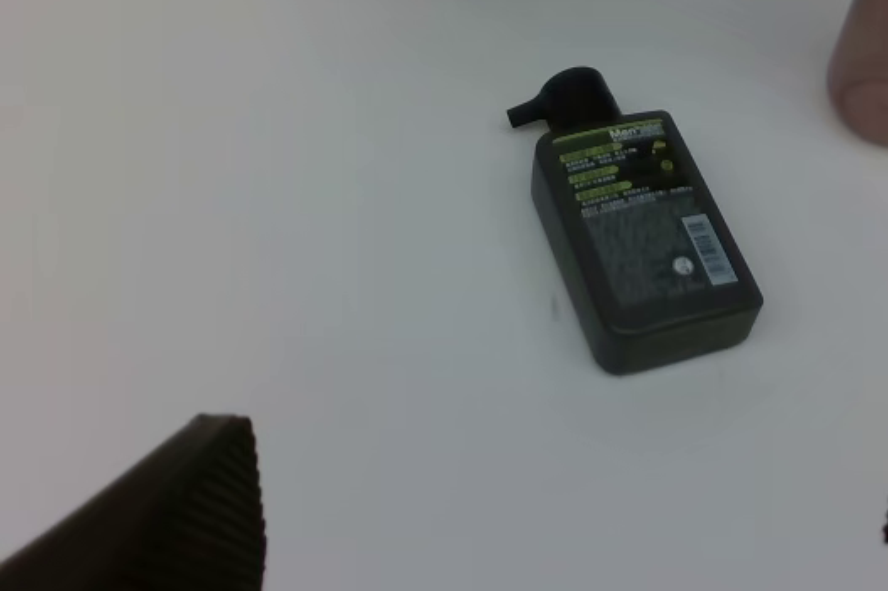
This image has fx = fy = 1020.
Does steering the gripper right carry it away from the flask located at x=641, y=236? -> Nope
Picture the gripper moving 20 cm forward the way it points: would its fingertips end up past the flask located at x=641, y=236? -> Nope
